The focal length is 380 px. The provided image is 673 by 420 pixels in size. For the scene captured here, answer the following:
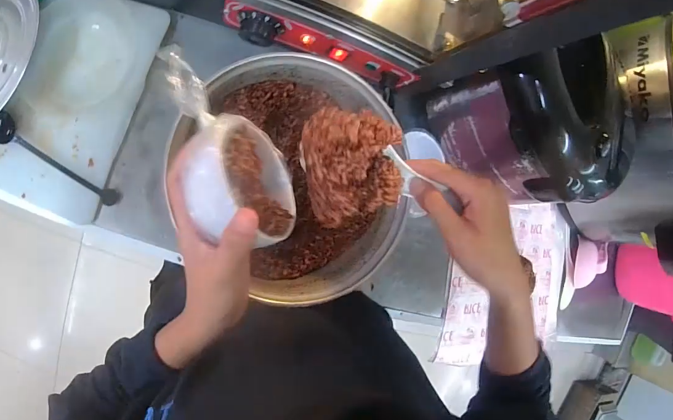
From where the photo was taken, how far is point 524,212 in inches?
23.36

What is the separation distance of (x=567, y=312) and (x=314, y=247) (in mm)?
571

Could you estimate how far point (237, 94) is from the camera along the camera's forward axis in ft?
1.222

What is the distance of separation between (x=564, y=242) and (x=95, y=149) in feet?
2.601

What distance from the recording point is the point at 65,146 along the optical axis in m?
0.356

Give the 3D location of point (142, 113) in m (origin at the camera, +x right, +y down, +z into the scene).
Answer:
(-0.226, -0.115, 0.397)

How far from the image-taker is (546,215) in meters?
0.611

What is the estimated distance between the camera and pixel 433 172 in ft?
0.924

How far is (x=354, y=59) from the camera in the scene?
42.8 cm

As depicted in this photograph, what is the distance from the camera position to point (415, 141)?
484 mm

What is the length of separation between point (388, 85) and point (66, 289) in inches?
49.87

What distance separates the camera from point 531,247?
0.607 m

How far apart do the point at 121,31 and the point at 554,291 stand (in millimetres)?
821

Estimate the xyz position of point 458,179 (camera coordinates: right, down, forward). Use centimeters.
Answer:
(9.3, -2.1, 27.5)

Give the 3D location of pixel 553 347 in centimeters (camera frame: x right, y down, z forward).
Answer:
(43.1, 26.1, 61.0)

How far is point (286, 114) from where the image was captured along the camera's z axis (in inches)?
15.99

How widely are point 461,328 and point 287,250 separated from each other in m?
0.314
